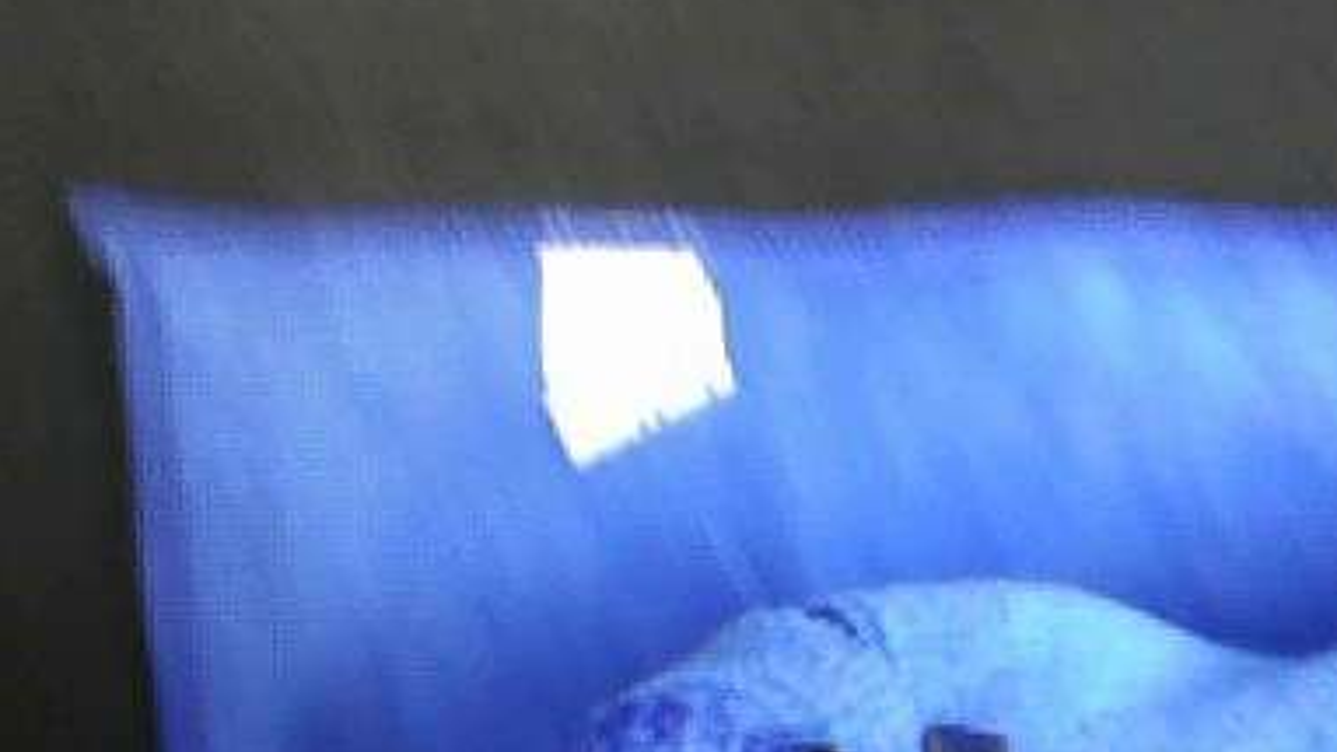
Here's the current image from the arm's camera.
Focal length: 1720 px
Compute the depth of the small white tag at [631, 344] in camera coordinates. Somewhere near 9.9 in.
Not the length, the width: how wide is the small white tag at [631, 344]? Roughly 1.1 in.
